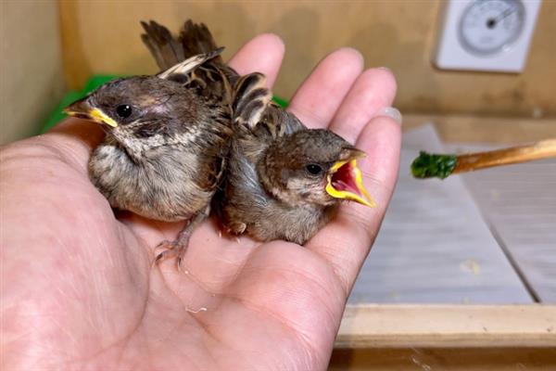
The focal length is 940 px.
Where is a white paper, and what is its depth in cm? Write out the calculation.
Pixel: (435, 244)
Opposite edges: (403, 138), (464, 301)
Apparent span = √((464 - 403)² + (301 - 138)²) = 174 px
Actual span ≈ 10.0 cm
Distance from the camera = focal length · actual span / apparent span = 940 · 10.0 / 174 = 54.0 cm
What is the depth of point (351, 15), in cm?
58.6
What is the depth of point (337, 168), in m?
0.418
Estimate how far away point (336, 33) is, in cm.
59.5
